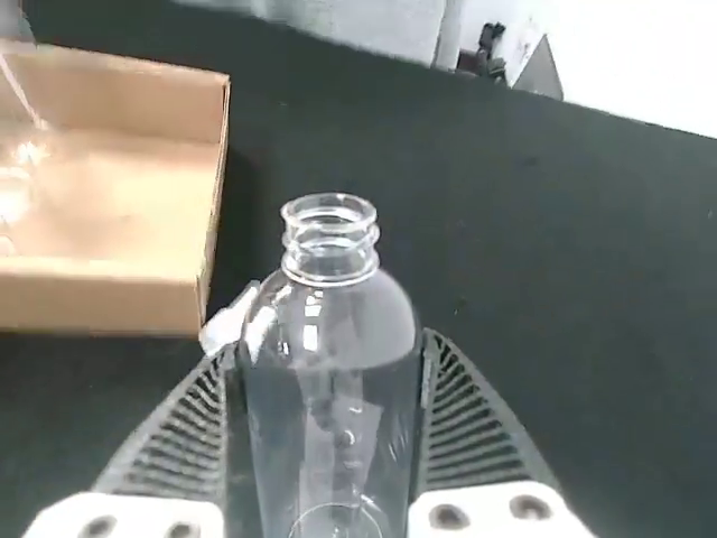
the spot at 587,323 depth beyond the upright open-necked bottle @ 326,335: 8.0 inches
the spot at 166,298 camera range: 9.4 inches
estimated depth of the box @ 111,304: 9.3 inches
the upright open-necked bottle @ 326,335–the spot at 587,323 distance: 10.0 inches
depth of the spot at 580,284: 12.9 inches
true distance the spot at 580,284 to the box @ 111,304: 10.8 inches
